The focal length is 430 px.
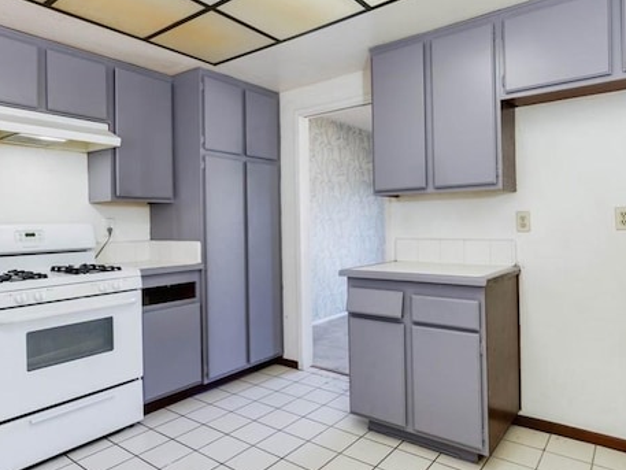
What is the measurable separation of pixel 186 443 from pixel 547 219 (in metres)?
2.36

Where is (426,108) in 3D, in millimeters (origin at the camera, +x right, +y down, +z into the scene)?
(675, -749, 2538)

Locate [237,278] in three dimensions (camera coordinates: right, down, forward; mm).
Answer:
(-574, 332, 3340)

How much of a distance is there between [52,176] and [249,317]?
1.69 meters

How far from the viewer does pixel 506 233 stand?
2.58 meters

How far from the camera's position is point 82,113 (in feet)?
8.93

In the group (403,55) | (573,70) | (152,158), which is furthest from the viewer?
(152,158)

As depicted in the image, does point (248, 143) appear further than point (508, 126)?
Yes

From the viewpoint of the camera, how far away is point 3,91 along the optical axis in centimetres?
239

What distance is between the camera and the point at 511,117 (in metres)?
2.48

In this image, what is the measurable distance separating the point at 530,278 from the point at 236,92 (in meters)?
2.43

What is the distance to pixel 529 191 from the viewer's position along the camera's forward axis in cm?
249

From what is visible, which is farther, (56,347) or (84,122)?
(84,122)

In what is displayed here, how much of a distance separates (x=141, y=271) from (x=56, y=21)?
57.8 inches

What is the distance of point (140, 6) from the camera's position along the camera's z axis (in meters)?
2.20

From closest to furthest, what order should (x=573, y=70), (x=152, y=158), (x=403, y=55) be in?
1. (x=573, y=70)
2. (x=403, y=55)
3. (x=152, y=158)

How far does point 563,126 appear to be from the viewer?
7.75 feet

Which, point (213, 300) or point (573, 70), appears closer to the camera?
point (573, 70)

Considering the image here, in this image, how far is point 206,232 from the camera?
10.3 ft

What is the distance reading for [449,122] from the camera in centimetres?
246

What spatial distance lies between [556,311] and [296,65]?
2289mm

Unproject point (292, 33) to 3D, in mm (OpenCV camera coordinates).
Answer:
(-120, -1194, 2537)

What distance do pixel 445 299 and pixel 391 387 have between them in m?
0.60
